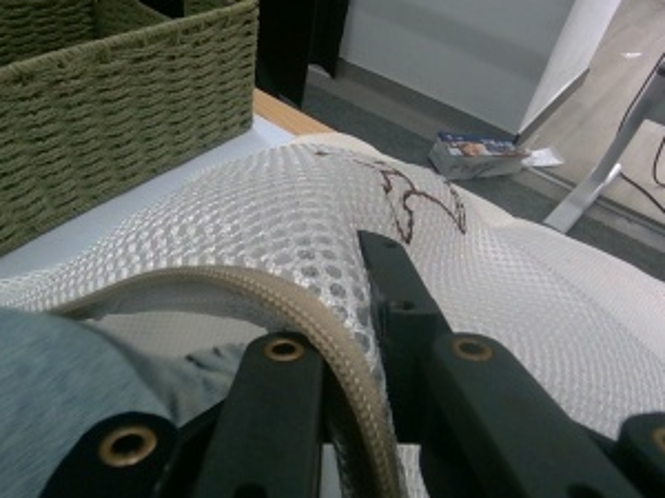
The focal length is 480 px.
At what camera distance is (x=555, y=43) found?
1.380m

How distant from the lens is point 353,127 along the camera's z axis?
162.0cm

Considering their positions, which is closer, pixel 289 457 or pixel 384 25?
pixel 289 457

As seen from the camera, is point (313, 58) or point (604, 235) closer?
point (604, 235)

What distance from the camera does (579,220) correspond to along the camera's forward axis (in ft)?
4.704

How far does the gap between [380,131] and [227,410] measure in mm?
1629

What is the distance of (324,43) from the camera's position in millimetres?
1765

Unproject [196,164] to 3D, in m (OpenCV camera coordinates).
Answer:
(-0.116, -0.072, 0.404)

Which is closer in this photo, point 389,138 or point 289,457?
point 289,457

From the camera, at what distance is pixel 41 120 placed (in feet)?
0.941

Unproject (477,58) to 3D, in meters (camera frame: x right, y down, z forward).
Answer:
(0.450, -0.594, 1.520)

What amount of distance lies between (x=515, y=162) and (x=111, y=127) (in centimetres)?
140.5

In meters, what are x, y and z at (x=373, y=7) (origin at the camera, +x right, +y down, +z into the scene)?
(0.137, -0.816, 1.625)

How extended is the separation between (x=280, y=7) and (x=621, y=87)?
58.61 inches

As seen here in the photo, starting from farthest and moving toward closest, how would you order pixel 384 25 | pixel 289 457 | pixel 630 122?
1. pixel 384 25
2. pixel 630 122
3. pixel 289 457

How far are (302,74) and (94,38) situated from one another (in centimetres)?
104.3

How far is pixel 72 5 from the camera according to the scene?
0.492m

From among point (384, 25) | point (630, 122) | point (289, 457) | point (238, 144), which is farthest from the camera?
point (384, 25)

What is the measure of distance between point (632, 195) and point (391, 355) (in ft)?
5.611

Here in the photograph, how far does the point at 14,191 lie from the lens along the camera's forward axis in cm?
29.6

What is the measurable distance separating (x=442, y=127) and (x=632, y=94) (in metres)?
0.928

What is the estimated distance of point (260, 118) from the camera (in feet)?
1.521

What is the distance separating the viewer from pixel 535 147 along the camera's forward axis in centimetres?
164.6
